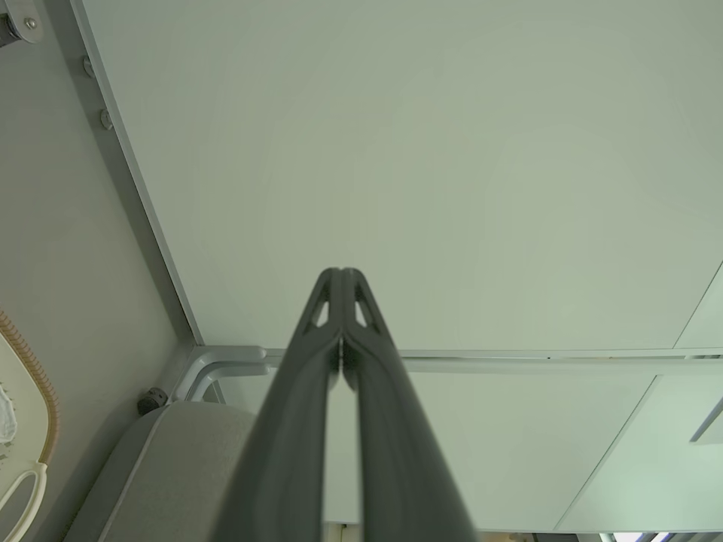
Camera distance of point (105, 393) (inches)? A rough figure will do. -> 26 in.
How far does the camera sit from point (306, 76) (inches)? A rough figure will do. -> 24 in.
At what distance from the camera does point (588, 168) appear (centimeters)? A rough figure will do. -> 67 cm.
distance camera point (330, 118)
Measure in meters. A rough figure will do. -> 0.65 m.
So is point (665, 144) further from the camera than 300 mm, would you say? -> Yes.
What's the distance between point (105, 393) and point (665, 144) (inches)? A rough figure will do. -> 44 in.
